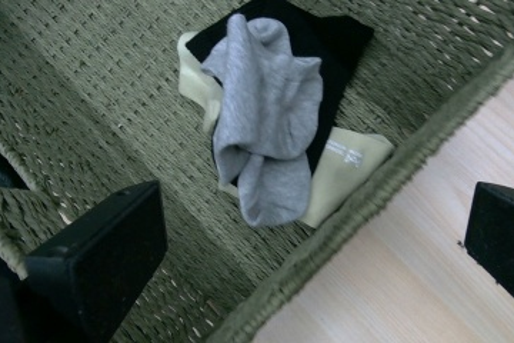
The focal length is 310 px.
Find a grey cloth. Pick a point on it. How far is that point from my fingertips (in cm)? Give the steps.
Where the fingertips would meet: at (312, 189), depth ~ 11.2 cm
Grey cloth: at (266, 127), depth ~ 18.5 cm
Ahead = object depth - fingertip depth = 18.5 - 11.2 = 7.3 cm
Right of the fingertips ~ -2.2 cm
Down from the fingertips ~ -3.2 cm
Total distance = sqrt(ahead**2 + right**2 + down**2) = sqrt(7.3**2 + (-2.2)**2 + (-3.2)**2) = 8.3 cm
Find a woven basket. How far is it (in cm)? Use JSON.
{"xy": [93, 125], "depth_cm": 27.4}
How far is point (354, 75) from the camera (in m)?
0.25
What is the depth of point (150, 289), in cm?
21.0
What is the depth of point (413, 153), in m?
0.14
